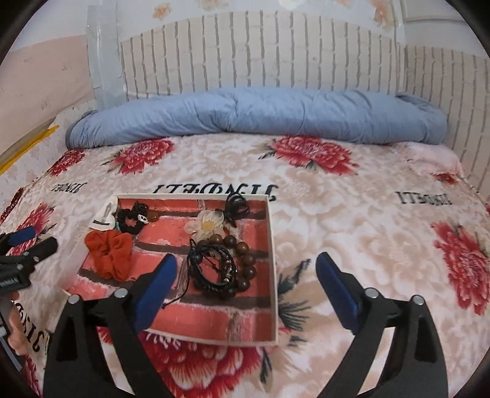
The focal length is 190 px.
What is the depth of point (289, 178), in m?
0.423
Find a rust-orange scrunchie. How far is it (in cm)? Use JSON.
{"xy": [109, 248], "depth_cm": 22.8}
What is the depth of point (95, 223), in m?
0.256
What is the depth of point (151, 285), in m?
0.082
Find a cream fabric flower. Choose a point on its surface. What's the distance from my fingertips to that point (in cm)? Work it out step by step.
Where the fingertips would meet: at (247, 252), depth ~ 12.9 cm
Cream fabric flower: at (208, 224), depth ~ 28.9 cm
Forward = object depth - fingertip depth = 28.9 - 12.9 = 16.0 cm
Right of the fingertips ~ -5.9 cm
Down from the fingertips ~ 0.0 cm
Total distance = sqrt(forward**2 + right**2 + down**2) = sqrt(16.0**2 + (-5.9)**2 + 0.0**2) = 17.1 cm
